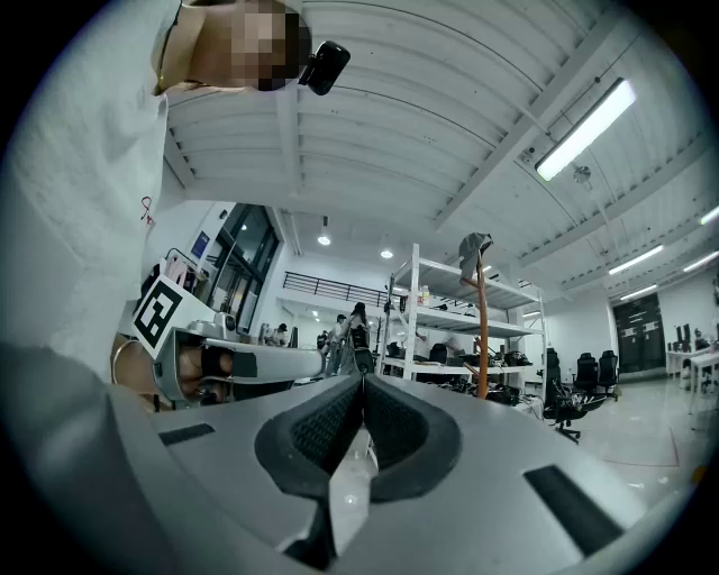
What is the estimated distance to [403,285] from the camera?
1841 mm

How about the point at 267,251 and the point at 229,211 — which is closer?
the point at 229,211

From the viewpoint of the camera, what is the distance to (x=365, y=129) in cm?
124.5

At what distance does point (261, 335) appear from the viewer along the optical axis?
17.911 ft

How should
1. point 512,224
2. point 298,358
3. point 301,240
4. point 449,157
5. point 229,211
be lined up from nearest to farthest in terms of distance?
point 298,358 < point 449,157 < point 512,224 < point 229,211 < point 301,240

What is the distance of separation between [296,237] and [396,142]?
5.65m

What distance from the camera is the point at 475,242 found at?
72.2cm

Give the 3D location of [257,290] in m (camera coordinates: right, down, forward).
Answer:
(-3.681, 0.087, 5.444)

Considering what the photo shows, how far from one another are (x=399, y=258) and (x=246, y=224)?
5303 millimetres

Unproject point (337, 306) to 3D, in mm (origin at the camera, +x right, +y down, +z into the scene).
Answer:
(-968, 723, 6636)

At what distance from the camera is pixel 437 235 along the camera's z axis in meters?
2.25

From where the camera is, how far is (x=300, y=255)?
7075mm

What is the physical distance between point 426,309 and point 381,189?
5.089 feet

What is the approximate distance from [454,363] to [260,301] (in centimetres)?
605.0

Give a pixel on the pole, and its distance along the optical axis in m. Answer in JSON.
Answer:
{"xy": [482, 336], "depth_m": 0.606}

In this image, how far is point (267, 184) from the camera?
1892mm

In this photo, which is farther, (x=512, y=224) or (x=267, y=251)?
(x=267, y=251)

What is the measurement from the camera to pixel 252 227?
4389 mm
